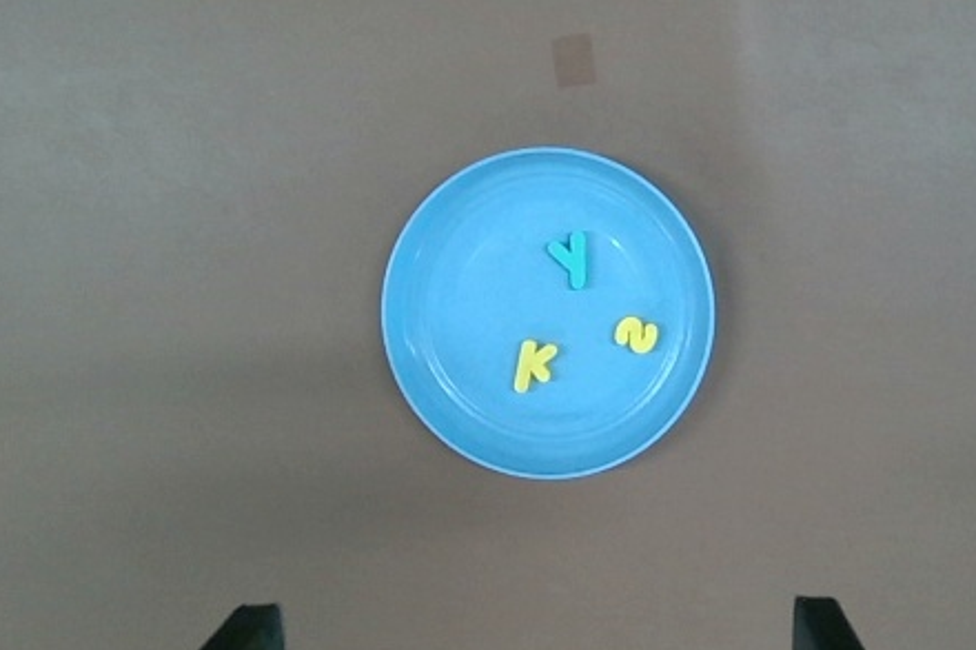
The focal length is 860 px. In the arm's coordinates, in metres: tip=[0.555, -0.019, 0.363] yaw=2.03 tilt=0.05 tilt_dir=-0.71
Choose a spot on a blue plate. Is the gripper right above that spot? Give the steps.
Blue plate: at (537, 249)
Going straight down, the gripper lands at: (610, 327)
Offset right in the picture ~ -0.043 m
Offset up in the picture ~ 0.049 m
Picture right, in the arm's axes = (cos(yaw), sin(yaw)) = (cos(2.03), sin(2.03)) = (-0.443, 0.896)
Picture up, in the arm's axes = (-sin(yaw), cos(yaw)) = (-0.896, -0.443)
Move = offset right * picture right + offset up * picture up = -0.043 * (-0.443, 0.896) + 0.049 * (-0.896, -0.443) = (-0.025, -0.060) m
Target = tip + move = (0.555, -0.019) + (-0.025, -0.060) = (0.530, -0.079) m
Distance to move = sqrt((-0.025)**2 + (-0.060)**2) = 0.065 m
Lined up (within 0.02 m)? 0.065 >= 0.02, so no
